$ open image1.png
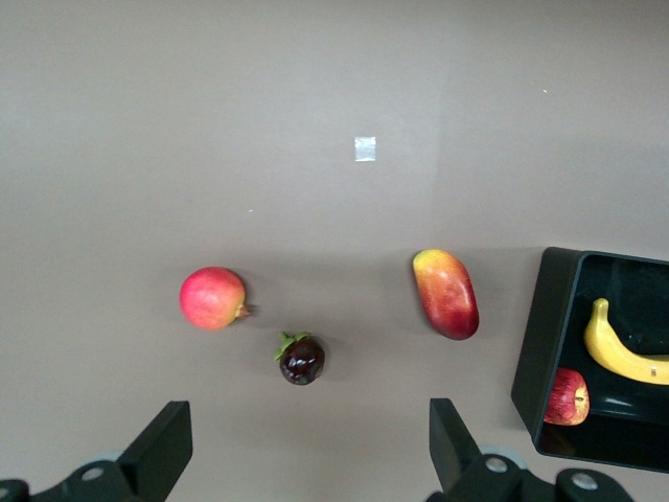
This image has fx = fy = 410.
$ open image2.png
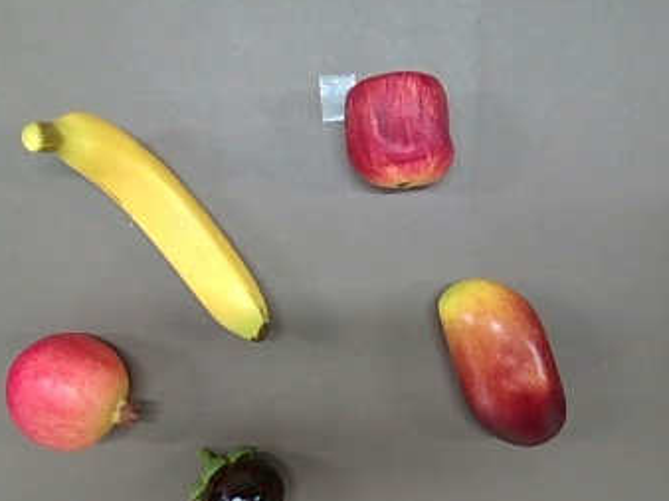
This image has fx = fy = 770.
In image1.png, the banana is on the right.
